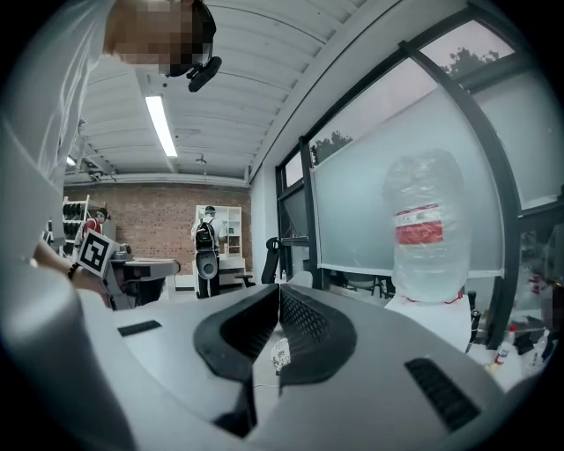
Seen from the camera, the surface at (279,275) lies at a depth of 2.235 meters.
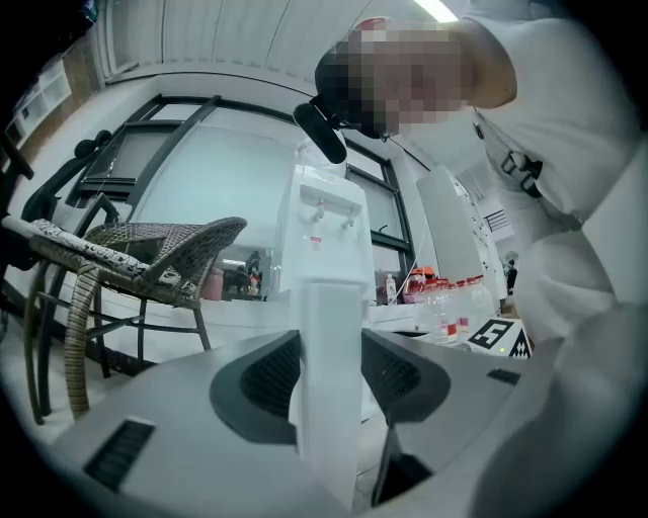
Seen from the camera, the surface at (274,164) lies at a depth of 1.241 meters.
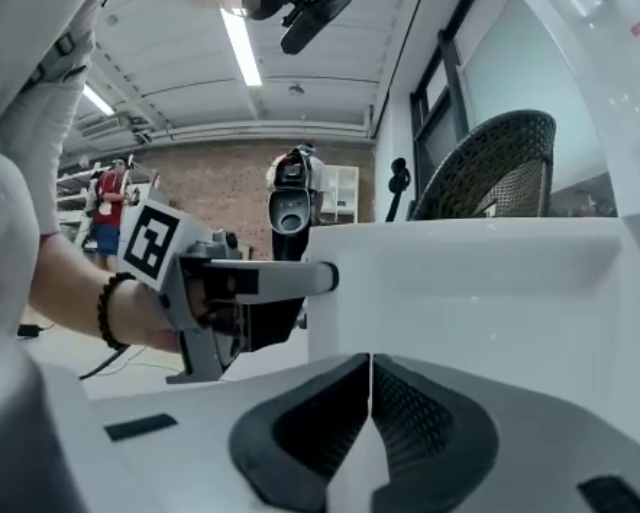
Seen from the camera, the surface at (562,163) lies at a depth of 0.507 meters.
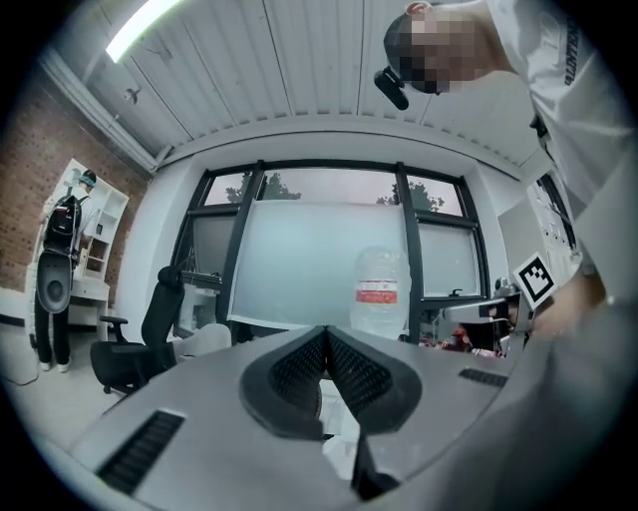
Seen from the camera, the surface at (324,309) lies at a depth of 1.220 meters.
